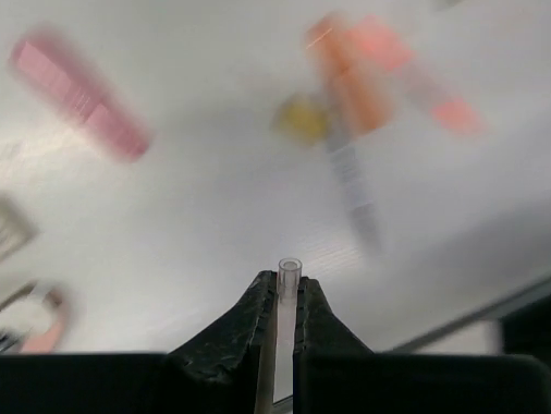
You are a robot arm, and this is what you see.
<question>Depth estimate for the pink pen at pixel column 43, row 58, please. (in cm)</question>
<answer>approximately 24.1 centimetres</answer>
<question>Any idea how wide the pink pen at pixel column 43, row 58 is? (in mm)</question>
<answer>approximately 30 millimetres</answer>
